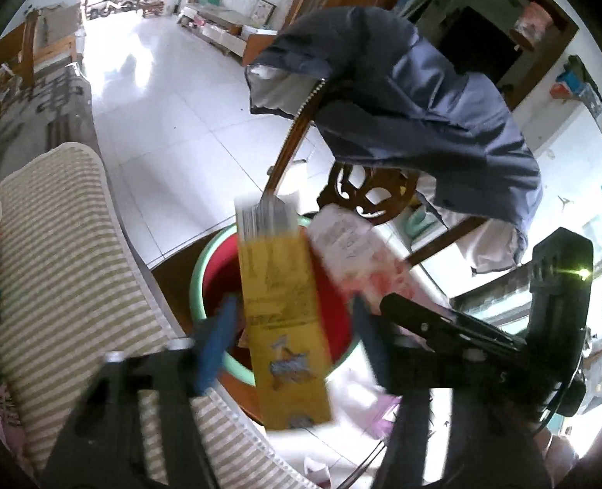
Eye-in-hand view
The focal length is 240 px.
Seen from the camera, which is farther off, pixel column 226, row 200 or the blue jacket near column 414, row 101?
Pixel column 226, row 200 is the more distant one.
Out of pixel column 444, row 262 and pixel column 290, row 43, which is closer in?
Pixel column 290, row 43 is closer to the camera.
